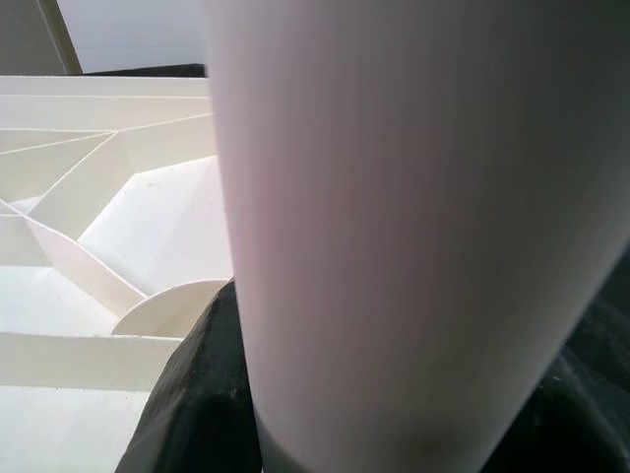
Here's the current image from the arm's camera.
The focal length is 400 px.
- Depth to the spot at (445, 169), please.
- Looks like 45 mm.
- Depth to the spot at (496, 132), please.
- Looks like 42 mm.
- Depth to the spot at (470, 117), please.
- Looks like 42 mm.
